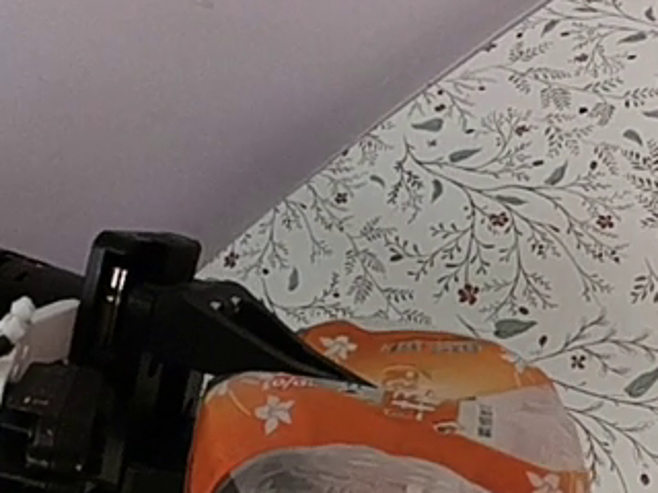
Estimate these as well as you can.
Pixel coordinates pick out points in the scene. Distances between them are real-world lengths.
Compute the norm of the vector from the point at (286, 352) to the point at (48, 208). -> ~51.1 cm
Estimate depth: the point at (457, 198). -> ~61.3 cm
At what distance from the camera does the point at (385, 473) appear? -> ~14.2 cm
Estimate the distance between the camera and the point at (48, 208). -> ~63.1 cm
If you measured straight from the point at (356, 206) to the point at (385, 473) with a ruler, what would you get? -> ~52.3 cm
Find the depth of the point at (286, 352). -> ~19.4 cm
Compute the depth of the point at (543, 454) in camera coordinates. -> ~15.3 cm
How much distance separates the camera from the point at (484, 286)? -> ~54.6 cm
